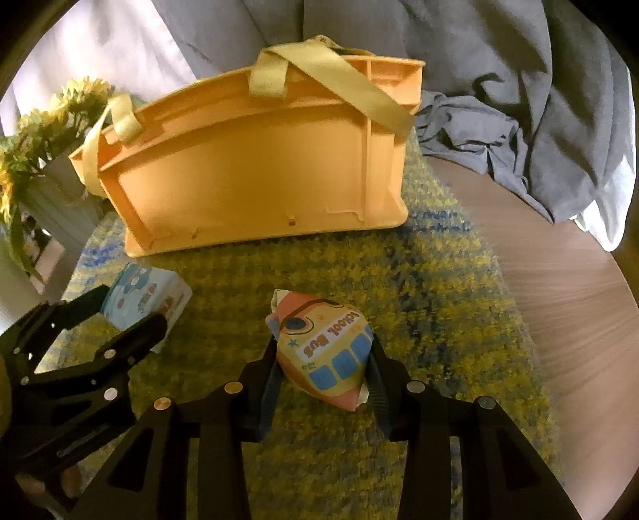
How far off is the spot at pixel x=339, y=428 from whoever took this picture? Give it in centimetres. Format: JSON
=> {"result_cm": 11.5}
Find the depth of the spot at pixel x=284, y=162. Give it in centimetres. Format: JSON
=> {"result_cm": 15.9}
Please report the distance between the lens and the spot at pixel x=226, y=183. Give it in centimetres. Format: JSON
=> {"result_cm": 16.9}
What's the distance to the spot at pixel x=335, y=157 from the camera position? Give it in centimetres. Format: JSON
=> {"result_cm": 15.8}
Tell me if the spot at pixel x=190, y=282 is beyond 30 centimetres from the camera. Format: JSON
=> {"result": false}
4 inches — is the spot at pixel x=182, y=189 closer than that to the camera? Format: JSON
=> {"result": false}
